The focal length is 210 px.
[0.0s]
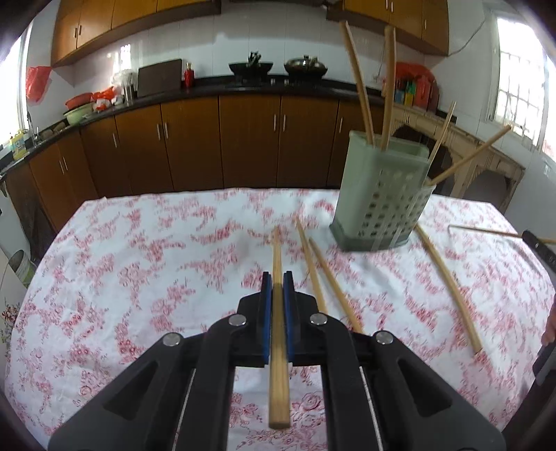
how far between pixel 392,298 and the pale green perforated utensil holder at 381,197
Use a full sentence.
The 3D distance between pixel 392,298 and the pale green perforated utensil holder at 381,197 comes to 4.7 in.
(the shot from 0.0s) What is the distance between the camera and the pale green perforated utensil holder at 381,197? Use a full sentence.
Looking through the camera, the pale green perforated utensil holder at 381,197 is about 8.8 in away.
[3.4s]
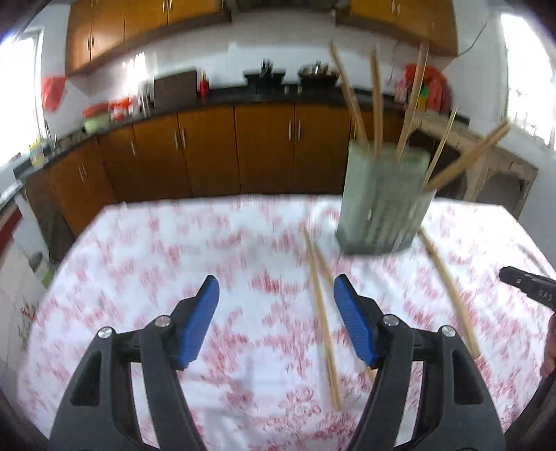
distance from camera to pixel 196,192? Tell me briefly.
From the lens, pixel 196,192 is about 59.8 in away.
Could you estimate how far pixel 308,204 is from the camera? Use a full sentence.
Seen from the camera, pixel 308,204 lies at a depth of 15.6 in.
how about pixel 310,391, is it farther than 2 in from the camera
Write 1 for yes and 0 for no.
1
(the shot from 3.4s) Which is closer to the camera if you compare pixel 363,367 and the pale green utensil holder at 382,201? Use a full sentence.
Of pixel 363,367 and the pale green utensil holder at 382,201, the camera is closer to pixel 363,367.
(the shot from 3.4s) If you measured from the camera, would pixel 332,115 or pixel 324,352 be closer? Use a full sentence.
In the comparison between pixel 332,115 and pixel 324,352, the closer to the camera is pixel 324,352.
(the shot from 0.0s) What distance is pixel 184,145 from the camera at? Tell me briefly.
Pixel 184,145 is at a depth of 48.8 in.
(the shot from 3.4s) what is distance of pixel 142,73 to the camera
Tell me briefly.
Measured from the camera, pixel 142,73 is 51.5 in away.
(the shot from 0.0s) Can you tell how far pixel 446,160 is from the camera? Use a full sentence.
Seen from the camera, pixel 446,160 lies at a depth of 44.4 in.
